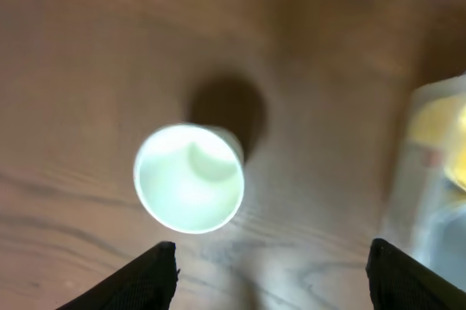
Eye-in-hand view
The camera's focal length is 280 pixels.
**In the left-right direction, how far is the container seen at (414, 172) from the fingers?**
5.4 inches right

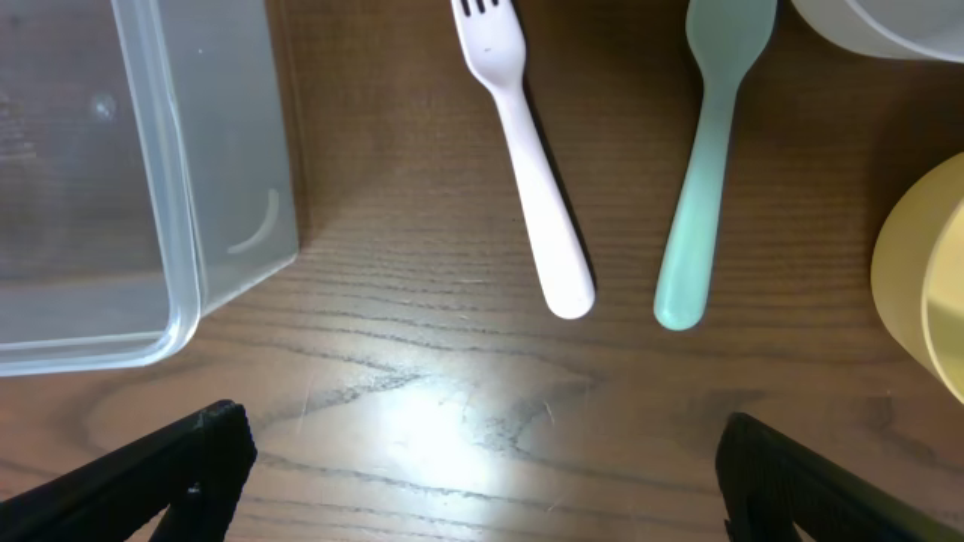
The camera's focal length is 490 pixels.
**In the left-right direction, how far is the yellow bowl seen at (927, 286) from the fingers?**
6.2 inches right

